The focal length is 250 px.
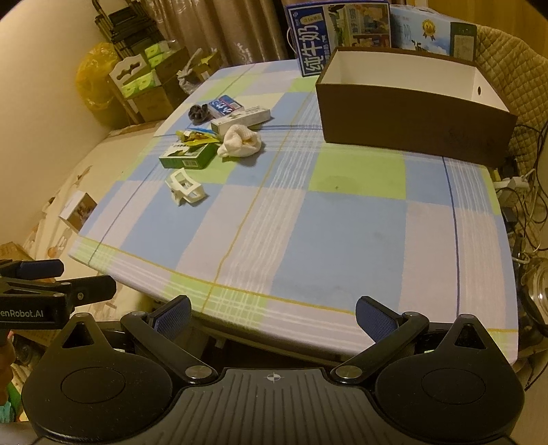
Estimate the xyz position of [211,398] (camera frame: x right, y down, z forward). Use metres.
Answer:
(-0.014, 0.036, 0.048)

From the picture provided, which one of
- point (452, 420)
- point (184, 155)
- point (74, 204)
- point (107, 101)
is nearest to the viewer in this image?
point (452, 420)

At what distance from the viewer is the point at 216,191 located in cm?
42.5

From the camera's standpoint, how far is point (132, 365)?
54mm

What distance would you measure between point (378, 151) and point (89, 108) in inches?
74.80

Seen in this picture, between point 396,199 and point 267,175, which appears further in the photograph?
point 267,175

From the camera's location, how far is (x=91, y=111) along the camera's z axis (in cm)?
136.2

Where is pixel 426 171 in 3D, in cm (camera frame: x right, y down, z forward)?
(24.5, -10.6, 34.8)

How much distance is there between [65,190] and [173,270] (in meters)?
1.60

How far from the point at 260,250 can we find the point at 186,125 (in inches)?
18.50

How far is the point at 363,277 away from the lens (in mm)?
280

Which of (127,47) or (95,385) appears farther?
(127,47)

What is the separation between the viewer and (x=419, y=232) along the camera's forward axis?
294mm

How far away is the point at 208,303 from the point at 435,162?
40.9 centimetres

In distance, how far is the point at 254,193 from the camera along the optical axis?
0.40 m

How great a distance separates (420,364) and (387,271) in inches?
9.45

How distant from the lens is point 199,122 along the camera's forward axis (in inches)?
23.64

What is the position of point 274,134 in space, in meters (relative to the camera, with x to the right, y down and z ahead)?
(0.003, -0.207, 0.488)

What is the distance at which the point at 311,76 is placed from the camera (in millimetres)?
620

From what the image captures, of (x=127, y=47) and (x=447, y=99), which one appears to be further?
(x=127, y=47)

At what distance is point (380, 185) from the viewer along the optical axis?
354 millimetres

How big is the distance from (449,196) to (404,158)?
0.10 metres

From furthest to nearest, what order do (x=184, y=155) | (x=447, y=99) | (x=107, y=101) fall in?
(x=107, y=101), (x=184, y=155), (x=447, y=99)
